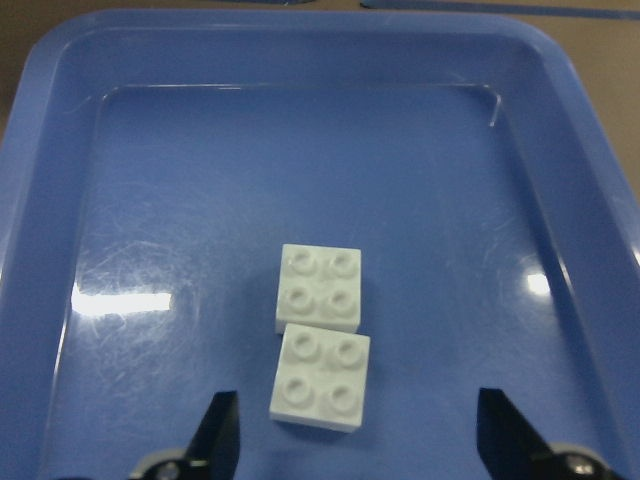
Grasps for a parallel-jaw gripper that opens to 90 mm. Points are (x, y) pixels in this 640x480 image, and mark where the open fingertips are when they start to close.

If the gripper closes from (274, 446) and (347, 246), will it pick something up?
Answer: Yes

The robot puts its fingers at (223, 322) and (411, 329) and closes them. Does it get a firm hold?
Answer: Yes

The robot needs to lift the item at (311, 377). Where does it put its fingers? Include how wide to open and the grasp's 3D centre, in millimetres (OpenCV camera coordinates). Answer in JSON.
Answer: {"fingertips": [[245, 334], [390, 341]], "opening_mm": 58, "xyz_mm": [-1, 39, 187]}

